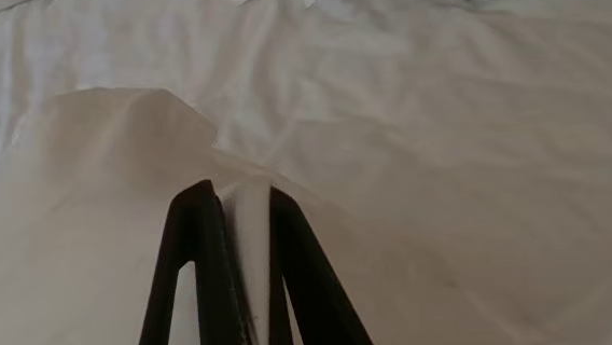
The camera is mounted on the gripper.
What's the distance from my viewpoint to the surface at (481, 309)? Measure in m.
I'd estimate 0.497 metres.
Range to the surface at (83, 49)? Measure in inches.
Maybe 34.5 inches.
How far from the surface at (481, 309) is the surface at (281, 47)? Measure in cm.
Around 40.6 centimetres.
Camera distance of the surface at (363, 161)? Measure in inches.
Around 26.1 inches.
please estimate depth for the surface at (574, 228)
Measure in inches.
The camera is 22.9 inches from the surface at (574, 228).
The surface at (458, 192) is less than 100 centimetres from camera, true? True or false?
True.
